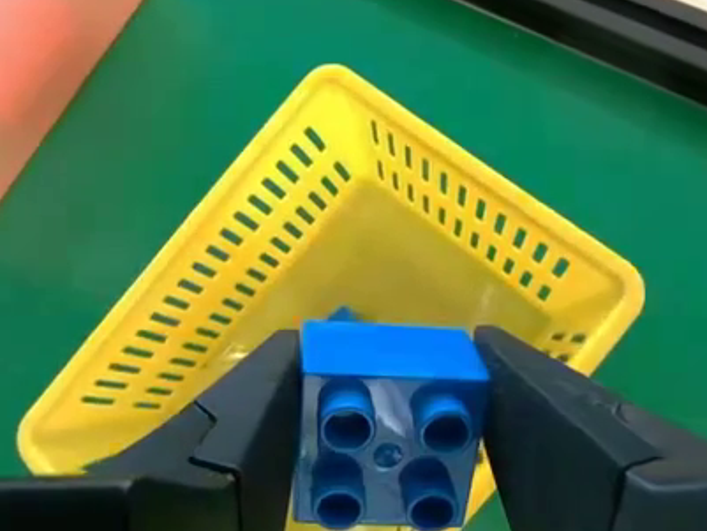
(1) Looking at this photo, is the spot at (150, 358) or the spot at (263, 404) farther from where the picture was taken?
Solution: the spot at (150, 358)
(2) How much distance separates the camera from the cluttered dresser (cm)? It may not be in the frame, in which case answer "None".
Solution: None
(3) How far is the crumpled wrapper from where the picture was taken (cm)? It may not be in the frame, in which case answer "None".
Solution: None
